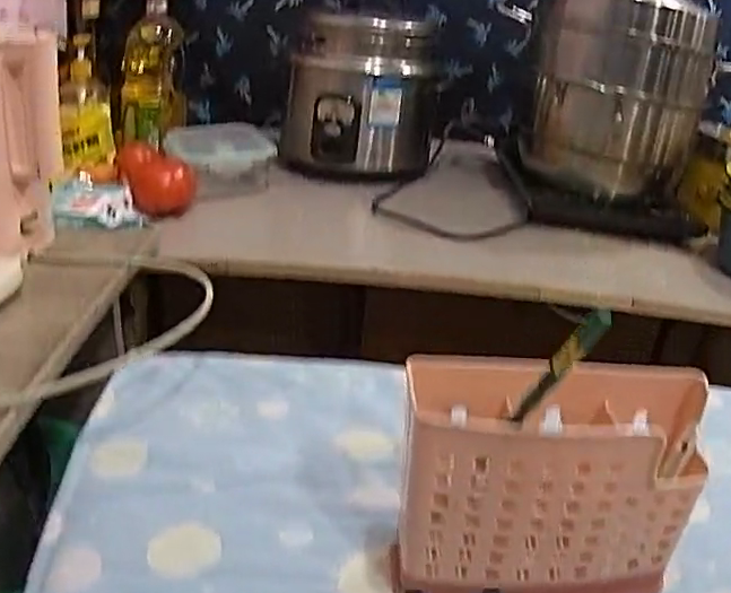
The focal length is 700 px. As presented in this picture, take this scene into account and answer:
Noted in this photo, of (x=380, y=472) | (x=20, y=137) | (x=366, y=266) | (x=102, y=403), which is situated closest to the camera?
(x=380, y=472)

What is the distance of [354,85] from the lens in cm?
100.2

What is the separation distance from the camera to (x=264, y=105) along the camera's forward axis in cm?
135.4

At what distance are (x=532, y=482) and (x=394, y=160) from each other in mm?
784

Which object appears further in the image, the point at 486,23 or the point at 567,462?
the point at 486,23

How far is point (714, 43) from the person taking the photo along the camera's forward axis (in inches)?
35.08

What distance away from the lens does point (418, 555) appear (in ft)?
1.29

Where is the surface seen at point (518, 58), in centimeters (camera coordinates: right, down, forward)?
(27.7, -46.7, 126.5)

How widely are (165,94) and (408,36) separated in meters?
0.39

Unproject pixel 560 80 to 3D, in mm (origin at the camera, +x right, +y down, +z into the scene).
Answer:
(266, -315, 933)

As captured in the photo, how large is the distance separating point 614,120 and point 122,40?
36.21 inches

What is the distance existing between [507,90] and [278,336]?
0.69 m

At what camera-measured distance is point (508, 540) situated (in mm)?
380

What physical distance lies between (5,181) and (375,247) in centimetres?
44.3

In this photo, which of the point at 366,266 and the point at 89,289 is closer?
the point at 89,289

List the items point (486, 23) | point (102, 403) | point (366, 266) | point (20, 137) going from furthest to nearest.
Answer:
point (486, 23)
point (366, 266)
point (20, 137)
point (102, 403)

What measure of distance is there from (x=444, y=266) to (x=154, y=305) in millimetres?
417

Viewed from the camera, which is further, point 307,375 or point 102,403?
point 307,375

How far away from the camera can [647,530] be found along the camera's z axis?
385 millimetres

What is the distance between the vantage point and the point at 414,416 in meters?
0.35

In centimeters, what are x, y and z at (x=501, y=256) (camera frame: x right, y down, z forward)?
(16.9, -5.2, 86.6)

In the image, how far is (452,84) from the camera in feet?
4.29

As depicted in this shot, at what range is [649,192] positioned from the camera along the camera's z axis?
98.3 cm
